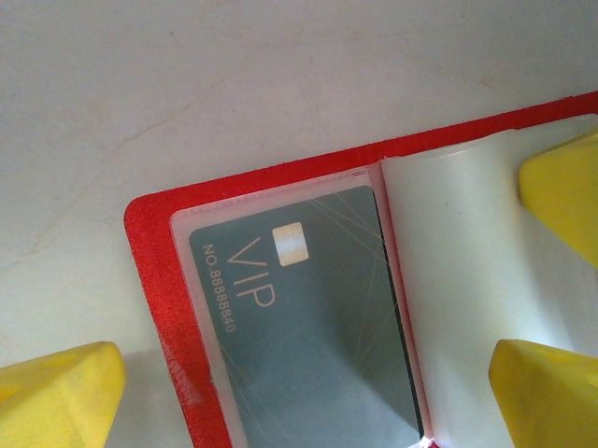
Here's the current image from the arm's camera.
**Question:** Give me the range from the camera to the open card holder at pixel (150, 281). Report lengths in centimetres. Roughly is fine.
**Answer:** about 10 centimetres

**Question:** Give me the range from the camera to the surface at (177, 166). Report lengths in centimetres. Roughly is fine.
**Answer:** about 11 centimetres

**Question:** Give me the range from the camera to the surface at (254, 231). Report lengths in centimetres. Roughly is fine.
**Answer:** about 10 centimetres

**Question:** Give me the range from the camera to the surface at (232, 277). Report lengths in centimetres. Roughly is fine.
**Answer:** about 10 centimetres

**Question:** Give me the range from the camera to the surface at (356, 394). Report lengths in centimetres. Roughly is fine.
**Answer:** about 11 centimetres

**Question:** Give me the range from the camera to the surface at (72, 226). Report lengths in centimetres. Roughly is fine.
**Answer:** about 11 centimetres

